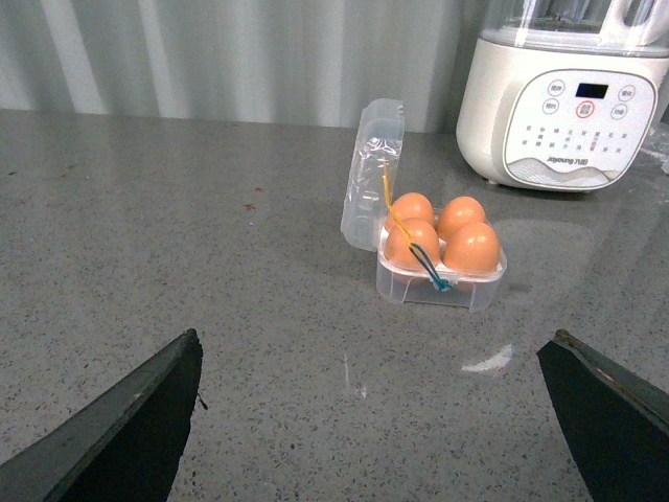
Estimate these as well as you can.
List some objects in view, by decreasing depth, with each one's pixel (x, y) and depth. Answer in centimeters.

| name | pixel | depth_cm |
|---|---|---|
| white blender | [562, 95] | 45.0 |
| orange egg | [461, 211] | 34.7 |
| orange egg | [409, 205] | 34.7 |
| orange egg | [397, 251] | 31.6 |
| orange egg | [476, 247] | 30.8 |
| clear plastic container | [379, 136] | 27.8 |

